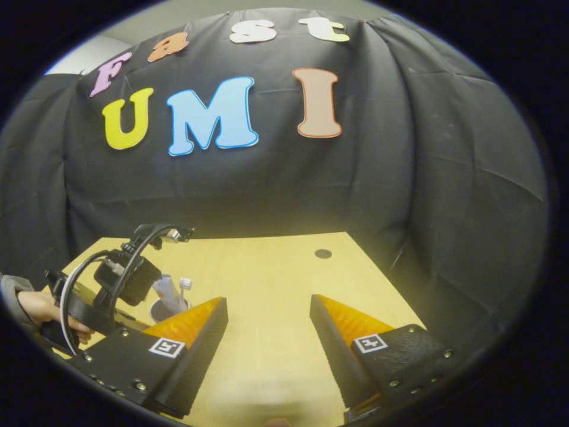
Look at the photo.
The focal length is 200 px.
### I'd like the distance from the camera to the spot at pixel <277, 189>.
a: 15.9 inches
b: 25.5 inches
b: 25.5 inches

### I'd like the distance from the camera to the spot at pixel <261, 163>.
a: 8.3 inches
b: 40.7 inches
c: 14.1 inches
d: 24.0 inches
d: 24.0 inches

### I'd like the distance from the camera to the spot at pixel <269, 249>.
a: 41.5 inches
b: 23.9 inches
b: 23.9 inches

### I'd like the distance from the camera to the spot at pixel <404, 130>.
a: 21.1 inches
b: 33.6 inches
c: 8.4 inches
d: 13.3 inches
a: 21.1 inches

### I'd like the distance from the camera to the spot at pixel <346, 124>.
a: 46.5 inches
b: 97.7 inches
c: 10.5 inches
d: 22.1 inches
d: 22.1 inches

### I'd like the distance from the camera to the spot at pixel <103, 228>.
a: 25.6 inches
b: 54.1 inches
a: 25.6 inches

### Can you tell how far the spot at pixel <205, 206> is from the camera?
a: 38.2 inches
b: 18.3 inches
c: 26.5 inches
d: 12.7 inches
c: 26.5 inches

